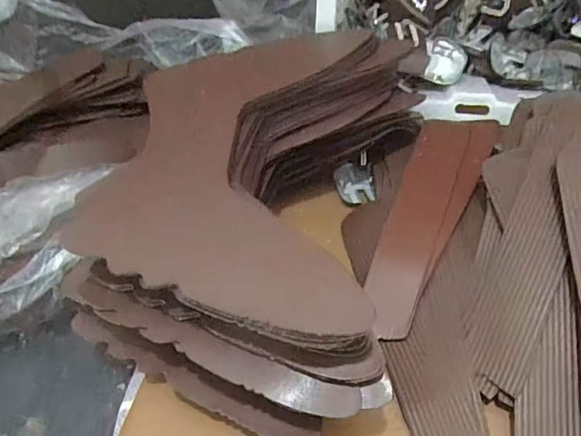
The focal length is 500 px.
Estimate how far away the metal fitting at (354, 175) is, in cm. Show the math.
Edges: (360, 151), (374, 200)
Real span ≈ 3.6 cm
Apparent span = sqrt((374 - 360)^2 + (200 - 151)^2) = 51 px
Depth = focal length * real span / apparent span = 500 * 3.6 / 51 = 35.3 cm
